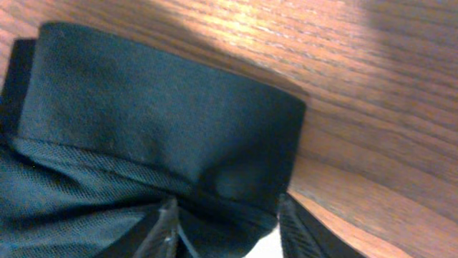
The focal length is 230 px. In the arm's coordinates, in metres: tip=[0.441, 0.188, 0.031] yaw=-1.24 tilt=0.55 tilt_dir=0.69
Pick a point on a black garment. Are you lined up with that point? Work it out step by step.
Black garment: at (139, 128)
Going straight down, the gripper lands at: (235, 202)
Error right in the picture ≈ -0.047 m
Error up in the picture ≈ 0.035 m
Picture right, in the arm's axes = (cos(yaw), sin(yaw)) = (cos(-1.24), sin(-1.24)) = (0.325, -0.946)
Picture up, in the arm's axes = (-sin(yaw), cos(yaw)) = (0.946, 0.325)
Move = error right × picture right + error up × picture up = -0.047 × (0.325, -0.946) + 0.035 × (0.946, 0.325) = (0.018, 0.056) m
New position = tip + move = (0.441, 0.188) + (0.018, 0.056) = (0.459, 0.244) m
Distance to move = √(0.018² + 0.056²) = 0.059 m
Lined up (within 0.02 m)? 0.059 ≥ 0.02, so no
